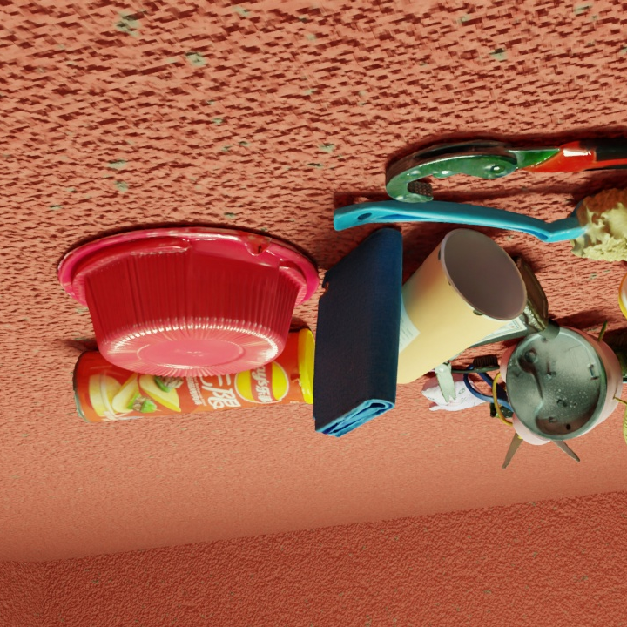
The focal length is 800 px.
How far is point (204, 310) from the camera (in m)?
0.579
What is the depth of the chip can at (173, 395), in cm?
75.2
